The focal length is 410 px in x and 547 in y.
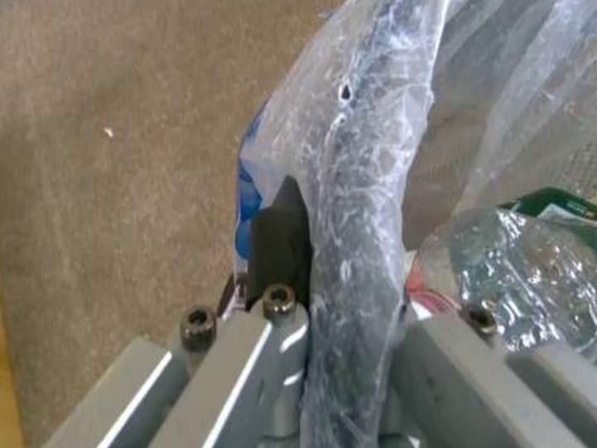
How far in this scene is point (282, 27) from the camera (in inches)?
22.36

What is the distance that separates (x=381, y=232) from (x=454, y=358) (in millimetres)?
25

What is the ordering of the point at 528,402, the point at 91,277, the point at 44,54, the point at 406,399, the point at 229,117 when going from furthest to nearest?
the point at 44,54 → the point at 229,117 → the point at 91,277 → the point at 406,399 → the point at 528,402

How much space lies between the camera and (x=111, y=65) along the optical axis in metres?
0.563

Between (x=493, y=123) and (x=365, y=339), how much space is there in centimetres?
13.6

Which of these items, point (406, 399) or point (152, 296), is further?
point (152, 296)

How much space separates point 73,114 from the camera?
1.759ft

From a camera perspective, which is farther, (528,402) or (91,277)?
(91,277)

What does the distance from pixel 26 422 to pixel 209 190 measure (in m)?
0.267

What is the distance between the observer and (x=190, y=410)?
0.231 feet

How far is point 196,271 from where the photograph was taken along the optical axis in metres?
0.449

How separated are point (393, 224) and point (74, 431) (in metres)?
0.071

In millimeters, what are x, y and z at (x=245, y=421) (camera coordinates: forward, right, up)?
(79, -10, -29)

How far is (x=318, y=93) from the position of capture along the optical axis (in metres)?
0.108

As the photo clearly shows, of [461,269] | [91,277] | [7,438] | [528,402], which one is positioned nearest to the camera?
[528,402]

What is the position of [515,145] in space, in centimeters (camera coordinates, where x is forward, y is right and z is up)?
(19.9, 10.4, 2.9)

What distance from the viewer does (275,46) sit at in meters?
0.556

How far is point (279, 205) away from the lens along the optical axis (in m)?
0.115

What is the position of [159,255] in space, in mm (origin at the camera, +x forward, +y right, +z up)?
(458, -161, -27)

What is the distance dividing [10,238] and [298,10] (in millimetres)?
448

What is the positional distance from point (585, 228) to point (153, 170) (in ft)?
1.471

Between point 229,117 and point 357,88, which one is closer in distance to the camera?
point 357,88

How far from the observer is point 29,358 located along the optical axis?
0.422m
